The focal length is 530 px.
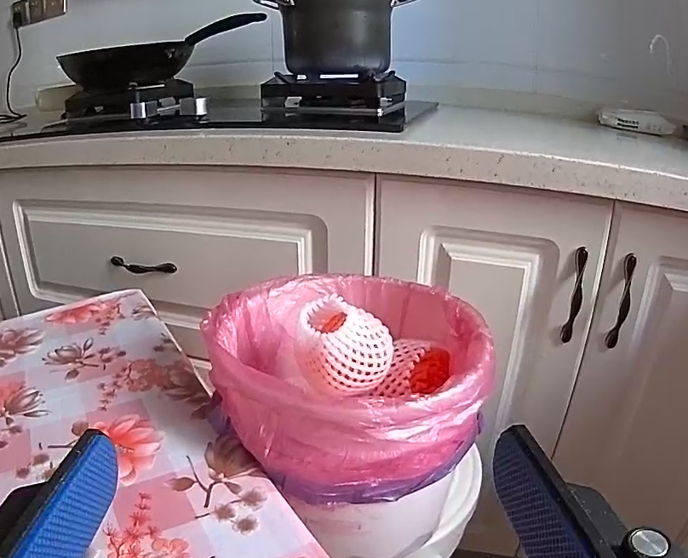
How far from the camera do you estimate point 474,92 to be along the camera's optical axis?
1095 millimetres

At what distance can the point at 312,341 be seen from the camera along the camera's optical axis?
43.2cm

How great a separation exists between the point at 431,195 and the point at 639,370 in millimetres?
378

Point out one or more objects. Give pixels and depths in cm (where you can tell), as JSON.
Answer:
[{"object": "bin", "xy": [352, 409], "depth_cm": 34.8}, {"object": "white stool", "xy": [432, 551], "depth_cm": 49.8}, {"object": "table", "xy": [100, 418]}]

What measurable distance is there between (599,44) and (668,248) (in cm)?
63.8

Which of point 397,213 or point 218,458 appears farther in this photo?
point 397,213

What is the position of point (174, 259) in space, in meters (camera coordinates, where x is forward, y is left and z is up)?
(0.781, 0.261, 0.032)

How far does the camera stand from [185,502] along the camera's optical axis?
0.35 meters

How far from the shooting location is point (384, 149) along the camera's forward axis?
59.8 cm

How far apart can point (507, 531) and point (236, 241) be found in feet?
2.20

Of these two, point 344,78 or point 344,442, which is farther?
point 344,78

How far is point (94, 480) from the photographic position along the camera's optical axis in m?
0.10

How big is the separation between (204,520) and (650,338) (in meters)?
0.59

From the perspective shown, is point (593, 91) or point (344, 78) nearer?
point (344, 78)

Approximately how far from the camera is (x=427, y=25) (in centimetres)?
106.5

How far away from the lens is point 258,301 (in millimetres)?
512

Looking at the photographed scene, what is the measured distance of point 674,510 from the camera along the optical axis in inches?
27.57

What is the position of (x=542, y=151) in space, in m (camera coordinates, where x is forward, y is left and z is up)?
(0.578, -0.236, 0.150)
